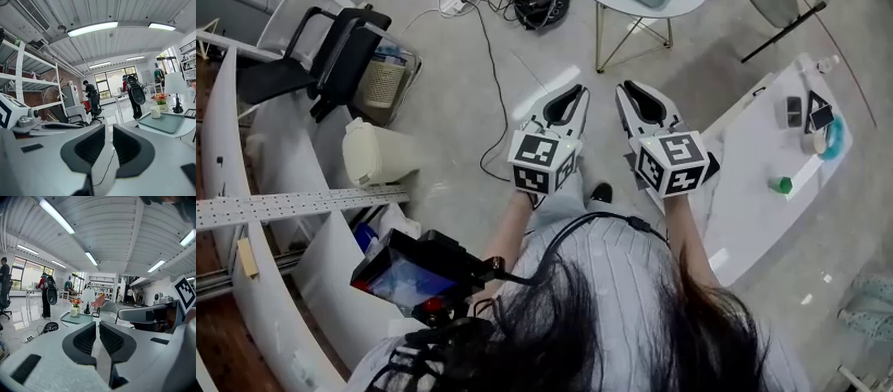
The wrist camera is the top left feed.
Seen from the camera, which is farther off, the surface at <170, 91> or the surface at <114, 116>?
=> surface at <114, 116>
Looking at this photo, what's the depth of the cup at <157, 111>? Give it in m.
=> 0.48
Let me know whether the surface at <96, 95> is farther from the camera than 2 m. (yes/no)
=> Yes
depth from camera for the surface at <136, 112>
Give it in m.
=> 1.88
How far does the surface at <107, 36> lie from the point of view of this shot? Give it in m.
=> 1.97
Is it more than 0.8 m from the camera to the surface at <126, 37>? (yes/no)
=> Yes
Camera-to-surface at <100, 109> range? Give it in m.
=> 2.50
